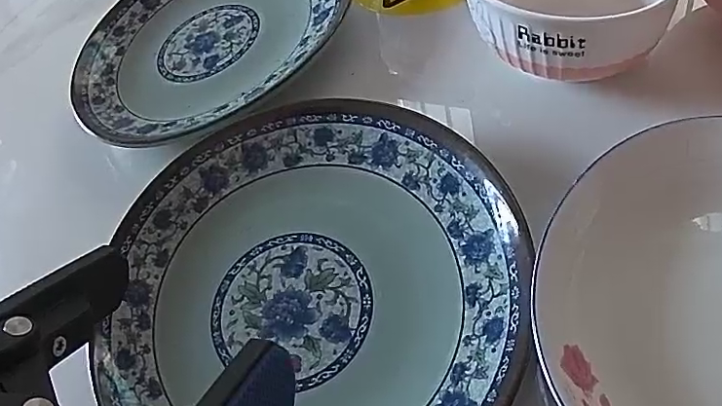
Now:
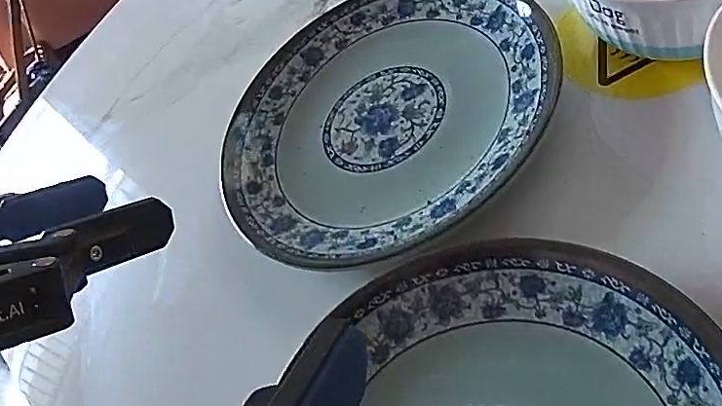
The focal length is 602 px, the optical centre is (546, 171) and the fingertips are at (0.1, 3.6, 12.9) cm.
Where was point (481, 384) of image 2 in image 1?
[283, 217]
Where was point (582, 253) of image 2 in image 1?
[361, 105]
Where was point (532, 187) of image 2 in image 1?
[325, 72]
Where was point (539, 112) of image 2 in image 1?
[332, 20]
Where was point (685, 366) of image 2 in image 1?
[446, 180]
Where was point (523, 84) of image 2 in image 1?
[321, 6]
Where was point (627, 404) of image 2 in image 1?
[402, 217]
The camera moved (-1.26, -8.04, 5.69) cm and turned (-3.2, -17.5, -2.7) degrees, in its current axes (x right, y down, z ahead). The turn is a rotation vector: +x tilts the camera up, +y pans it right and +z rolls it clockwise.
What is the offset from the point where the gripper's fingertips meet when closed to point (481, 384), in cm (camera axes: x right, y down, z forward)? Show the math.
Match in image 1: (283, 217)
Lens distortion: large, but it mostly cancels out here
Without the rotation = (283, 217) rotated by (3.2, 17.5, 2.7) degrees = (481, 173)
Shift in y = 173 - 384 = -211 px
Pixels from centre = 173 - 171 = 2 px
Depth = (focal length × move down - pixels from centre × move ahead) / shift = (602 × (-8.04) - 2 × 5.69) / (-211) = (-4840.08 - 11.38) / (-211) = -4851.46 / (-211) = 23.0 cm
Right of the camera ≈ -2.6 cm
Down from the camera ≈ 8.5 cm
From the fingertips = (right, down, depth) - fingertips = (-2.6, 8.5, 23.0) - (0.1, 3.6, 12.9) = (-2.7, 4.9, 10.1) cm
Between the fingers? no
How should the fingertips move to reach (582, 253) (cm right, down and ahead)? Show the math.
Match in image 1: (361, 105)
Lens distortion: small
Without the rotation = (361, 105) rotated by (3.2, 17.5, 2.7) degrees = (554, 70)
Shift in y = 70 - 253 = -183 px
Pixels from centre = 70 - 171 = -101 px
Depth = (focal length × move down - pixels from centre × move ahead) / shift = (602 × (-8.04) - (-101) × 5.69) / (-183) = (-4840.08 - (-574.69)) / (-183) = -4265.39 / (-183) = 23.3 cm
Right of the camera = (x - centre x) × depth / focal length = (582 - 546) × 23.3 / 602 = 1.4 cm
Down from the camera = (y - centre y) × depth / focal length = (253 - 171) × 23.3 / 602 = 3.2 cm
From the fingertips = (right, down, depth) - fingertips = (1.4, 3.2, 23.3) - (0.1, 3.6, 12.9) = (1.3, -0.4, 10.4) cm
Between the fingers? no
